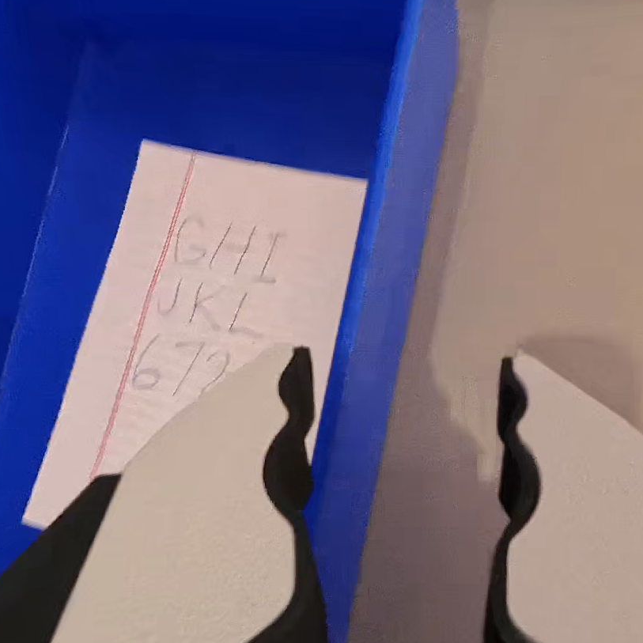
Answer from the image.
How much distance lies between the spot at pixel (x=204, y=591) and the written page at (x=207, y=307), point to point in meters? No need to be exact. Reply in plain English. My estimate is 0.23 m.
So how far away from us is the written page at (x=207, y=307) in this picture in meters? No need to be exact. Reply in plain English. The depth is 0.29 m.
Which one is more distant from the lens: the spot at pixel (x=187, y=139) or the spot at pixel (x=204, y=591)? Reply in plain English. The spot at pixel (x=187, y=139), by depth.
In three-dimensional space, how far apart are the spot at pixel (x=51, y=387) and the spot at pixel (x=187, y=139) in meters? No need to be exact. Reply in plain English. ~0.13 m
